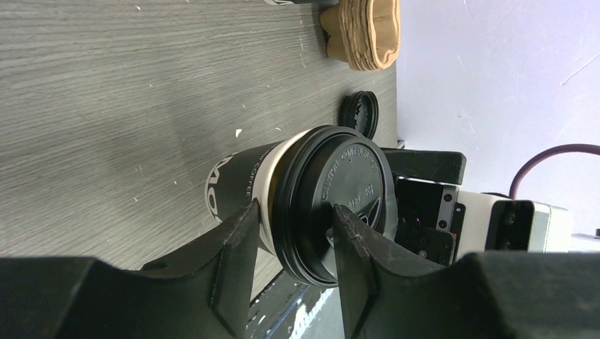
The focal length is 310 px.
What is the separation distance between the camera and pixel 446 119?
2.345ft

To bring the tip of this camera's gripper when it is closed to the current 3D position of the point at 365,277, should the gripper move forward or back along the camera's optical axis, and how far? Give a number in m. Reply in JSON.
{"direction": "back", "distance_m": 0.075}

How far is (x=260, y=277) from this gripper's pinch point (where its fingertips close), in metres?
0.242

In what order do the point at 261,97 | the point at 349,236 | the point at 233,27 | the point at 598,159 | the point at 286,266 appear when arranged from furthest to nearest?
the point at 598,159 → the point at 261,97 → the point at 233,27 → the point at 286,266 → the point at 349,236

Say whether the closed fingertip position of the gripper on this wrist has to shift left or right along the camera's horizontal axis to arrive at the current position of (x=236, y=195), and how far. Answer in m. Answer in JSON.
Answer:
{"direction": "left", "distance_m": 0.032}

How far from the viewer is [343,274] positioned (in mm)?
108

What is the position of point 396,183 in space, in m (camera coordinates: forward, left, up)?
(0.248, -0.079, -0.010)

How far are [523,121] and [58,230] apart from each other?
0.777 meters

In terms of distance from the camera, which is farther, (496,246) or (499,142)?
(499,142)

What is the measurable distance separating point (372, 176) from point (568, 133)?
66.4 cm

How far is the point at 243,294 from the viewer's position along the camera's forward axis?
4.25 inches

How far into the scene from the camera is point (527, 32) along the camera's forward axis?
57.6 centimetres

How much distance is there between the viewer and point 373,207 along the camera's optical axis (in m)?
0.171

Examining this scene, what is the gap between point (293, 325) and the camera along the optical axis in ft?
1.416

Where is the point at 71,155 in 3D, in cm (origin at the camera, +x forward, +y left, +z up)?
(18.9, 14.3, 1.0)

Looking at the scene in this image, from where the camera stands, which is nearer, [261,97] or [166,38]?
[166,38]

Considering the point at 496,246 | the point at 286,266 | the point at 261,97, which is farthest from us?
the point at 261,97

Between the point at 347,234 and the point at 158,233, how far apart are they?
0.196 m

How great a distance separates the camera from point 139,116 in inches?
8.77

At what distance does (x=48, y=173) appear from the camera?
7.12 inches

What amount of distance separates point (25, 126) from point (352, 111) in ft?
1.269

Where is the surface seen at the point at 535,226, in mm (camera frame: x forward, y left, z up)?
(176, -137, -32)

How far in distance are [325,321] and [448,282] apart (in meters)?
0.538

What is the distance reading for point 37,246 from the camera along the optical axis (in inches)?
7.10

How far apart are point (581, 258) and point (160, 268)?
0.246 feet

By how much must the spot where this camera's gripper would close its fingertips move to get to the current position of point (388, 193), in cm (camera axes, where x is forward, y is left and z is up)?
(3.1, -5.5, 0.5)

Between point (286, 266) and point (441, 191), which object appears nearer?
point (286, 266)
